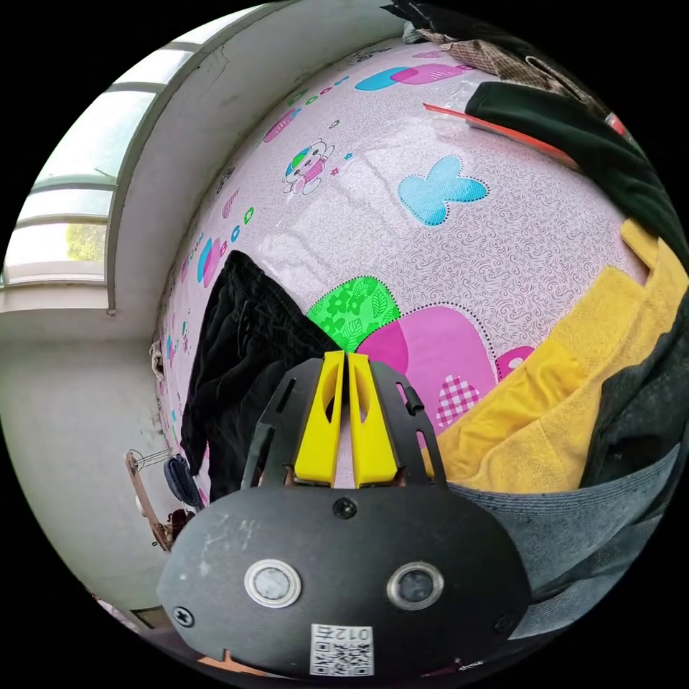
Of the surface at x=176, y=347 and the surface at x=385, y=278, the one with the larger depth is the surface at x=176, y=347.
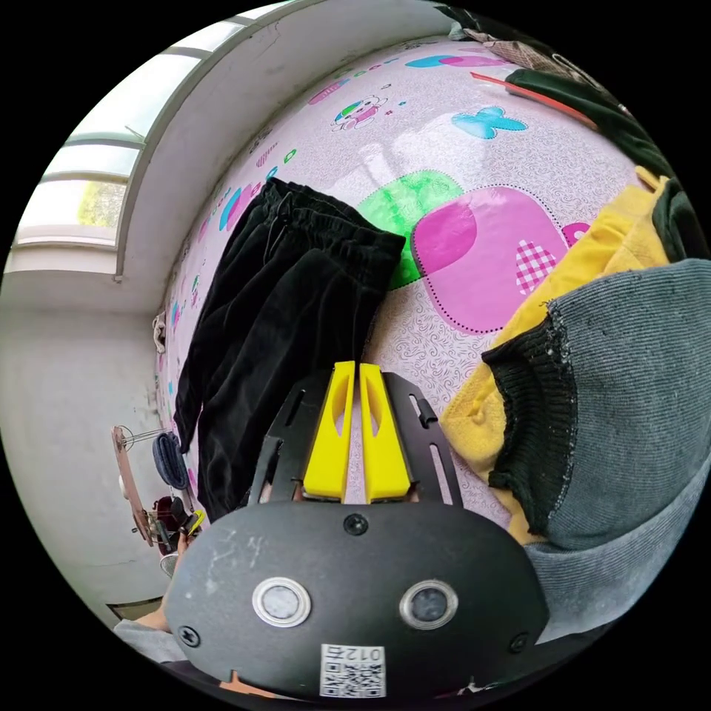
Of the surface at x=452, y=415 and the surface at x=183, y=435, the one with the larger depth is the surface at x=183, y=435.
